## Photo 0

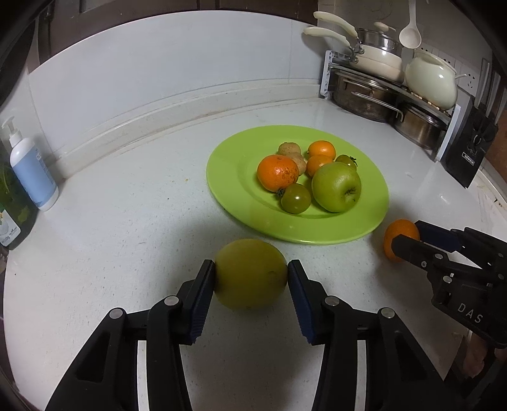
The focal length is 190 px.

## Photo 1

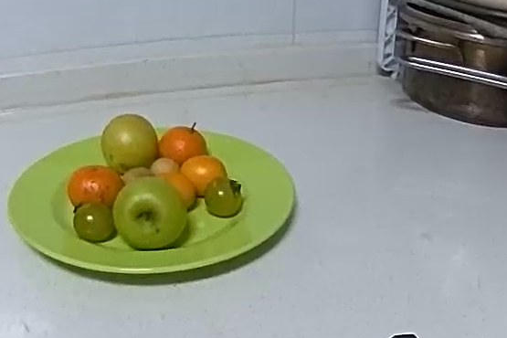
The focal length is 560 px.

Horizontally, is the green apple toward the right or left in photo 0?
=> right
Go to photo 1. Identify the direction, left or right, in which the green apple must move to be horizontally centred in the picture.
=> right
